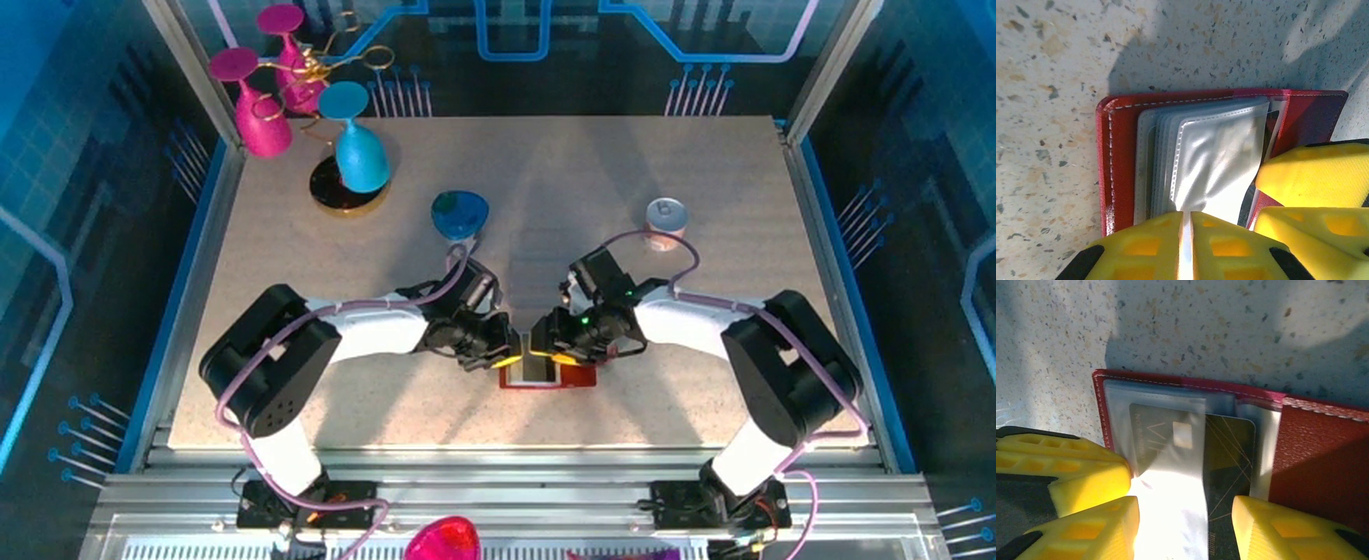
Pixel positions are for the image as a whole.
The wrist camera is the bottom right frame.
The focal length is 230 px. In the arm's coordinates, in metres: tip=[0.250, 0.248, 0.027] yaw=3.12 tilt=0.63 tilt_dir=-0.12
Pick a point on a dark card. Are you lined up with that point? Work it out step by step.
Dark card: pixel (1229, 449)
Going straight down, the gripper lands at: (1197, 496)
Gap right in the image ≈ 0.012 m
Gap up in the image ≈ 0.026 m
Image right, in the arm's axes = (cos(yaw), sin(yaw)) = (cos(3.12), sin(3.12)) = (-1.000, 0.022)
Image up, in the arm's axes = (-sin(yaw), cos(yaw)) = (-0.022, -1.000)
Move = gap right × image right + gap up × image up = 0.012 × (-1.000, 0.022) + 0.026 × (-0.022, -1.000) = (-0.013, -0.026) m
Target = tip + move = (0.250, 0.248) + (-0.013, -0.026) = (0.237, 0.222) m
Length of the move = √((-0.013)² + (-0.026)²) = 0.029 m
Lined up (within 0.02 m)? 0.029 ≥ 0.02, so no
